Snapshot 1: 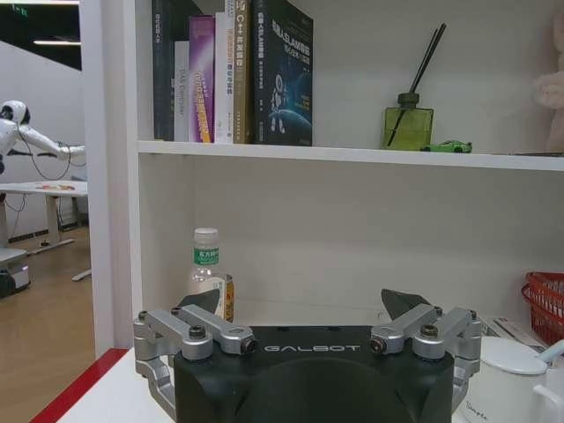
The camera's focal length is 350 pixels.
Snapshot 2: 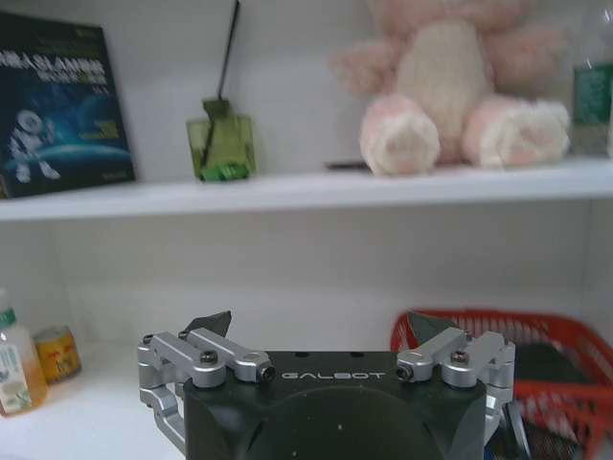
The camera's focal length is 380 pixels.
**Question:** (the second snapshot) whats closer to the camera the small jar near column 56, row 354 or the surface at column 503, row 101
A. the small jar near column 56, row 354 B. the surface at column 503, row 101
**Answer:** B

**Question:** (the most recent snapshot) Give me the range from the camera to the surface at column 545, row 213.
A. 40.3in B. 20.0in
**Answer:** B

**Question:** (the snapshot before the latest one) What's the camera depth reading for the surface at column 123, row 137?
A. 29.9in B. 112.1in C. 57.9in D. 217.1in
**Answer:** A

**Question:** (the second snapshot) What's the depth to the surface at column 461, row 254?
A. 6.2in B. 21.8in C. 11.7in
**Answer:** B

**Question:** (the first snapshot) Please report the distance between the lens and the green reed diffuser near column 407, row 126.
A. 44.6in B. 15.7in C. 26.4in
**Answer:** C

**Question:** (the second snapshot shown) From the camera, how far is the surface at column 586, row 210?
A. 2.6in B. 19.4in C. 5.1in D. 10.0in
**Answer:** B

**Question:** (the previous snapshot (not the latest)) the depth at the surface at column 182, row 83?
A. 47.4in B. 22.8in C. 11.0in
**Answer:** B

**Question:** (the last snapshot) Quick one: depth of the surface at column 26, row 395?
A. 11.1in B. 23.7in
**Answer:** B

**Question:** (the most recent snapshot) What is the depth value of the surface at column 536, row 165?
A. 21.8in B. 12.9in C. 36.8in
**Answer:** B

